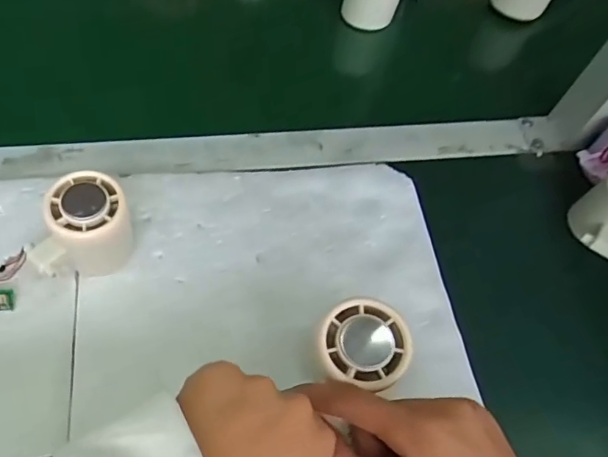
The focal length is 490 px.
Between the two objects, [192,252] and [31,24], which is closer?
[192,252]

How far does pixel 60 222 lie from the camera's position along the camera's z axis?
0.295 m

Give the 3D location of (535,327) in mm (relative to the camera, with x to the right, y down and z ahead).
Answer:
(211, 97, 497)

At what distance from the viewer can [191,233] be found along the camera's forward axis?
0.371m

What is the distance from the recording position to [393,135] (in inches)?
19.12

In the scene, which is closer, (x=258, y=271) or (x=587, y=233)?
(x=258, y=271)

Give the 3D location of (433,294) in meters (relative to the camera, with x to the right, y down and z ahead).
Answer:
(0.092, 0.051, 0.382)

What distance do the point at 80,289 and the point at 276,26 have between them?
0.822 meters

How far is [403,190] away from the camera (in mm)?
431

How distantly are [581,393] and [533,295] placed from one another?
9.3cm

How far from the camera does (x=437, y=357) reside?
1.170ft

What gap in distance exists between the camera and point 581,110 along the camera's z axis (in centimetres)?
48.2

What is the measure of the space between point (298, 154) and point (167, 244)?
0.155m

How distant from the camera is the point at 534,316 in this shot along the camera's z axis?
1.631 feet

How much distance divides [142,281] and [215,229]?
0.070m

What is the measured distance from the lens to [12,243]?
0.336 metres

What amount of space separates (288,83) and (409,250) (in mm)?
748

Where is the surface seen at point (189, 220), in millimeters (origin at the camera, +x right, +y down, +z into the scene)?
(-92, -6, 379)

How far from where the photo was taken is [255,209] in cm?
39.7

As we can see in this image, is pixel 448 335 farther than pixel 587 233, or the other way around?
pixel 587 233

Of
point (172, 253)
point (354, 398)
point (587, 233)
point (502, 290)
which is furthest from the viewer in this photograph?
point (502, 290)

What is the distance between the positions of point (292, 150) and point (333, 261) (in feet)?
0.418

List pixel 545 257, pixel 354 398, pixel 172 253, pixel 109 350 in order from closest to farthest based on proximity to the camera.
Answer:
1. pixel 354 398
2. pixel 109 350
3. pixel 172 253
4. pixel 545 257
